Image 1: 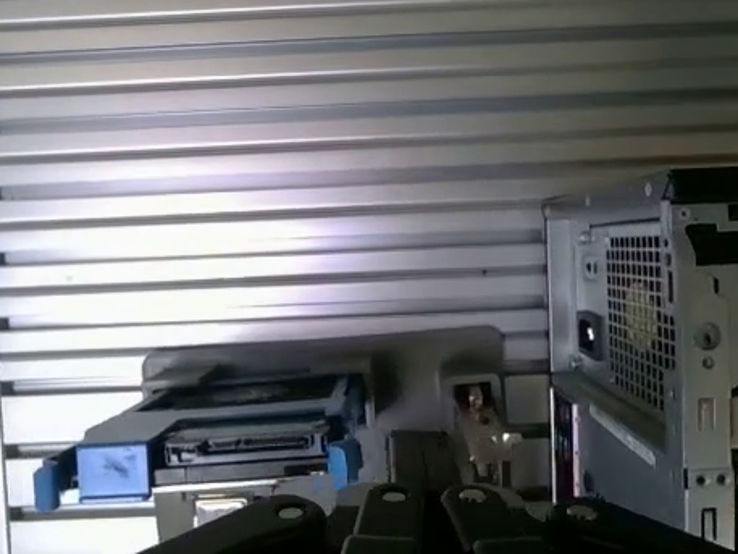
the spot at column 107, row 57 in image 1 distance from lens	38.4 cm.
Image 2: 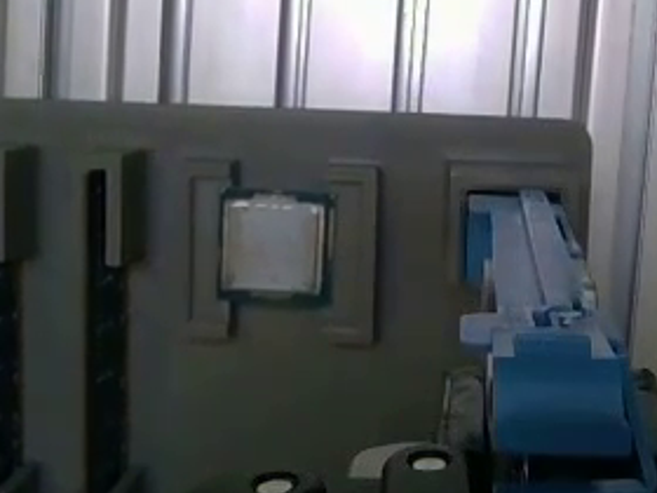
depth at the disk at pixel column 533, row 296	18.0 cm.
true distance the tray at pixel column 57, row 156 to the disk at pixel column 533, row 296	18.5 cm.
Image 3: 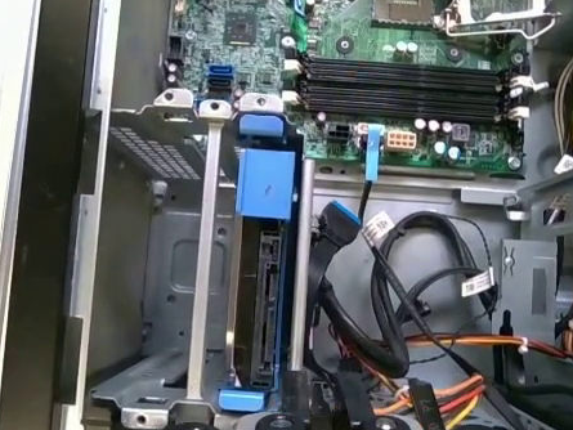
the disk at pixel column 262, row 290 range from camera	20.1 cm.
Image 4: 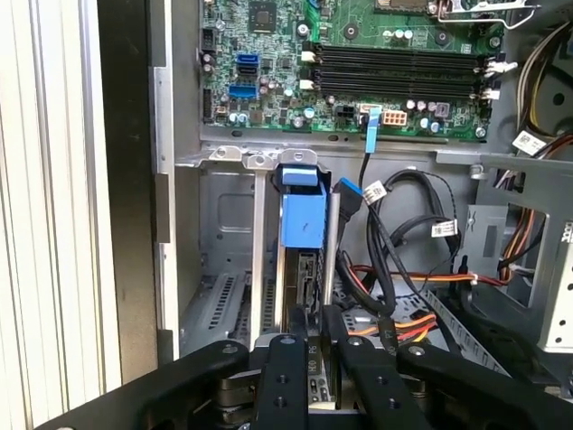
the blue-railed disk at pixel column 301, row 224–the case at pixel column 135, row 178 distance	8.0 cm.
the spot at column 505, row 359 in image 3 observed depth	30.3 cm.
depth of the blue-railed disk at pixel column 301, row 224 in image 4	17.9 cm.
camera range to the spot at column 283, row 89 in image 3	34.3 cm.
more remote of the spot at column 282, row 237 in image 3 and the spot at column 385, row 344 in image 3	The spot at column 385, row 344 in image 3.
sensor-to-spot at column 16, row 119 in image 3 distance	37.4 cm.
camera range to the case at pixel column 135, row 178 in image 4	15.6 cm.
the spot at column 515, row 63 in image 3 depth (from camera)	35.7 cm.
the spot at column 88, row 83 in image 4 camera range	31.7 cm.
